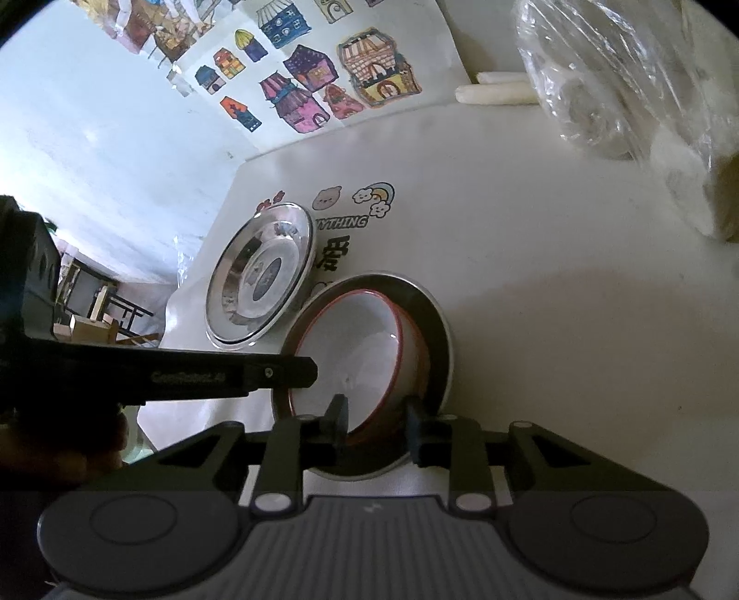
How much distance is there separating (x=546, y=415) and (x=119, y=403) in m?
0.211

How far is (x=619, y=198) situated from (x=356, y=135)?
0.330 metres

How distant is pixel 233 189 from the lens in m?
0.545

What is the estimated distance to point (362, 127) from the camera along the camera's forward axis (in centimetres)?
40.2

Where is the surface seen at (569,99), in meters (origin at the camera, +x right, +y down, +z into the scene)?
(0.143, -0.163, 0.183)

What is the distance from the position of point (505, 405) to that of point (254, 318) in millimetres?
255

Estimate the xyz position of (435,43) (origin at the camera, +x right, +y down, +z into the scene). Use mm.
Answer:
(63, -287, 264)

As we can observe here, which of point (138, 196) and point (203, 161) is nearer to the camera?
point (203, 161)

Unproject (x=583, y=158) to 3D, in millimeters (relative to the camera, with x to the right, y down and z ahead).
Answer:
(172, -134, 221)

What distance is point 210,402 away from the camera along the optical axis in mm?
344

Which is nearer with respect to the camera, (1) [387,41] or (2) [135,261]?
(1) [387,41]

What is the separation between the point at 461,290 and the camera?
9.49 inches

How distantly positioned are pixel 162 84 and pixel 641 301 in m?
0.678

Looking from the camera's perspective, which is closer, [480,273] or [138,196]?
[480,273]

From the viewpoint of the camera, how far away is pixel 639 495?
0.046 metres

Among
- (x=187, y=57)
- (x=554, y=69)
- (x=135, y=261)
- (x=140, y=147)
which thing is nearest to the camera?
(x=554, y=69)

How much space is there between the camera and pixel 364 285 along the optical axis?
0.219 metres

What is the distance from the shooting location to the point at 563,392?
17.7 centimetres

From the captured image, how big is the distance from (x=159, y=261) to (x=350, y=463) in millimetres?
1925

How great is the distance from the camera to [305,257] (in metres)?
0.296

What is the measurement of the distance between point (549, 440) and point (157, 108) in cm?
71.8

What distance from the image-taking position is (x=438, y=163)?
0.305m

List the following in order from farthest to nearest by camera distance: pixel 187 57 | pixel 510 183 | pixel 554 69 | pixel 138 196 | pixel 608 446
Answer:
pixel 138 196 > pixel 187 57 > pixel 510 183 > pixel 554 69 > pixel 608 446
